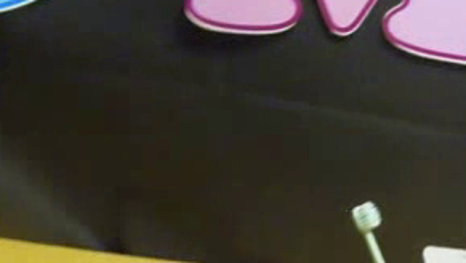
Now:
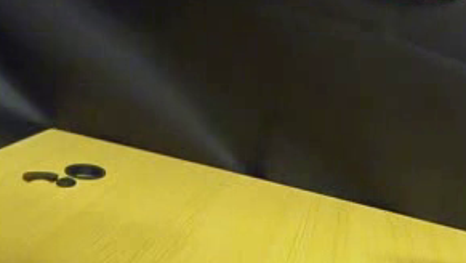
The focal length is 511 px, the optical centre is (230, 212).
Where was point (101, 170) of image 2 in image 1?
out of view
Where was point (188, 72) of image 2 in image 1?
[21, 152]
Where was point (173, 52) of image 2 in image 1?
[3, 131]
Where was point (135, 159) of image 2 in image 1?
out of view
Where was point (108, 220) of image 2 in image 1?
out of view
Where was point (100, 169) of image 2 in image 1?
out of view
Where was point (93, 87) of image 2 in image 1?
out of view
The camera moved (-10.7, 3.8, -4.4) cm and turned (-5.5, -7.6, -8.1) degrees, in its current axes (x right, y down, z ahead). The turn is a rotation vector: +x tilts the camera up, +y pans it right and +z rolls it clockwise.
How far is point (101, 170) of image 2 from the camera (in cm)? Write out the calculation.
Same point in image 1: out of view, so can't triangulate
Depth by eye ~ 65.2 cm
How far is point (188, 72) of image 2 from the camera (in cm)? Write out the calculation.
Same point in image 1: (21, 152)
Lens distortion: too large to triangulate
Depth by eye ~ 67.1 cm
